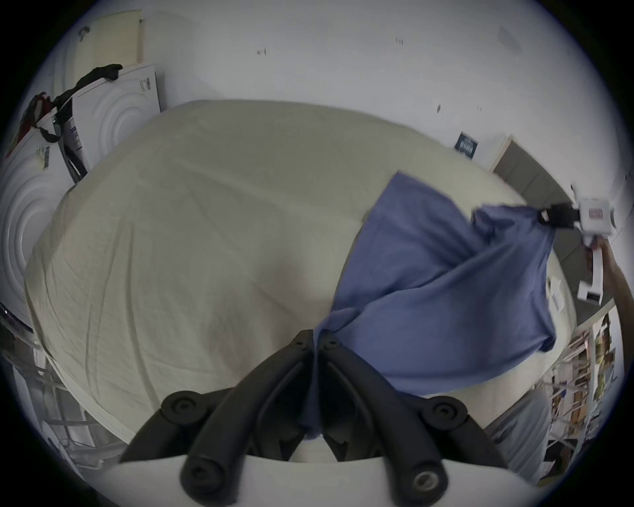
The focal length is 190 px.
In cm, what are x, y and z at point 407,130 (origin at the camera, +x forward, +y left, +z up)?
(63.8, -39.3, 53.8)

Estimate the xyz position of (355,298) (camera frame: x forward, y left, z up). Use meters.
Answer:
(0.160, -0.034, -0.039)

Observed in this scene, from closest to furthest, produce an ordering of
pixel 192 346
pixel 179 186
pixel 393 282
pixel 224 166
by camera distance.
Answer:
pixel 192 346 → pixel 393 282 → pixel 179 186 → pixel 224 166

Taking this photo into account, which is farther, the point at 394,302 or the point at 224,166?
the point at 224,166

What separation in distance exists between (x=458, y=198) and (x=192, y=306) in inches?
19.66

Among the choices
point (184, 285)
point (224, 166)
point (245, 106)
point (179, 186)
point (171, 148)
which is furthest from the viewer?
point (245, 106)

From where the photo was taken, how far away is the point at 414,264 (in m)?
0.19

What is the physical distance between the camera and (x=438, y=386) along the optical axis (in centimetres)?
12.0

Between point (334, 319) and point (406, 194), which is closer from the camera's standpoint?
point (334, 319)

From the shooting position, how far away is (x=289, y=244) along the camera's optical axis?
0.600 feet

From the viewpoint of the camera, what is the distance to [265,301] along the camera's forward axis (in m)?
0.15

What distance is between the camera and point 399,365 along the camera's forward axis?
0.13 m

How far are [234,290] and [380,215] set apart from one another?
0.19 m

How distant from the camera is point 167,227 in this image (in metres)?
0.17

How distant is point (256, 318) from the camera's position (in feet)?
0.46

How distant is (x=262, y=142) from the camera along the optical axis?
1.000ft

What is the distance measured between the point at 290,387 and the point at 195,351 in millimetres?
96

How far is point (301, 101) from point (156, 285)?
40.00 inches

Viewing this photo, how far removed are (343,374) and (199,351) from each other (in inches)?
4.51

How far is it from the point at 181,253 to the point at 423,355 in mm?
252

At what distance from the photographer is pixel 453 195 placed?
1.106 ft

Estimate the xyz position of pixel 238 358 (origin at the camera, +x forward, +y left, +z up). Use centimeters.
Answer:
(11.9, 5.9, -7.8)

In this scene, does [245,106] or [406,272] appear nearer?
[406,272]
